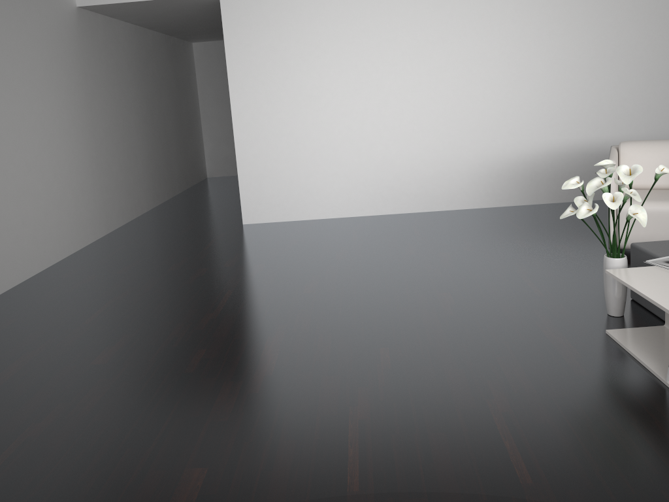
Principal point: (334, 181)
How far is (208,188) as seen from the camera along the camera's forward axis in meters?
8.57

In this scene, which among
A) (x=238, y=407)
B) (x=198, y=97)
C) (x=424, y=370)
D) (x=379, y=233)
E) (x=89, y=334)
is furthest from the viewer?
(x=198, y=97)

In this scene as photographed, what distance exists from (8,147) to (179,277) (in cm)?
165

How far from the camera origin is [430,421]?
7.00 ft

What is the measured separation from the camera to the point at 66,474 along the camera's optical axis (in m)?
1.99

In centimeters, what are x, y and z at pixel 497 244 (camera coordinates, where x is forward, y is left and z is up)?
(440, -125, -48)

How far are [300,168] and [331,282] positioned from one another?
2101 mm

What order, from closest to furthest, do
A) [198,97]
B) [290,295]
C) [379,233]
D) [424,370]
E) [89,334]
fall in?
[424,370] → [89,334] → [290,295] → [379,233] → [198,97]

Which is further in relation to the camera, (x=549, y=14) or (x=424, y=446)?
(x=549, y=14)

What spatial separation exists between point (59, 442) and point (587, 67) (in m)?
5.22

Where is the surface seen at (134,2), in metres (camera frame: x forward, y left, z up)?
(5.62, 1.96, 1.75)

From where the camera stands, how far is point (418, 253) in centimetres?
432

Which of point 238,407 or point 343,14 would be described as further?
point 343,14

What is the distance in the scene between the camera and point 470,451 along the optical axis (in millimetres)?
1944

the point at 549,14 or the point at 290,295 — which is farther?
the point at 549,14

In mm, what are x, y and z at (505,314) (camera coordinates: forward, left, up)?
(3071, -915, -705)

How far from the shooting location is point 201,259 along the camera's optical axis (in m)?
4.65

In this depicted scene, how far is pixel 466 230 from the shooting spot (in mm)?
4902

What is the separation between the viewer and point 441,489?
1771 millimetres

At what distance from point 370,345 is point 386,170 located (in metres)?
3.05

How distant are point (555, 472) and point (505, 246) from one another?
103 inches

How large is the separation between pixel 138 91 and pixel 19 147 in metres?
2.68

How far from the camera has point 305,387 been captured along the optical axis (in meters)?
2.46
